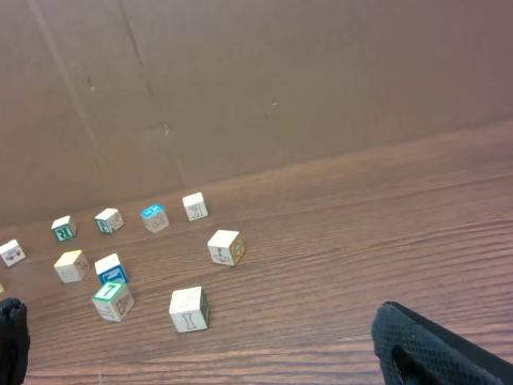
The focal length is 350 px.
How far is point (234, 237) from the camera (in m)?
0.41
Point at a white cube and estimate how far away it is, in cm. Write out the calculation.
Location: (188, 308)
Opposite edges: (185, 289), (192, 331)
Span in pixels = √((192 − 185)² + (331 − 289)²) = 43 px
Actual span ≈ 4.0 cm
Depth = focal length × actual span ÷ span in pixels = 350 × 4.0 ÷ 43 = 32.6 cm
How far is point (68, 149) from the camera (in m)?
0.66
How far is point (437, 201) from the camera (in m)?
0.41
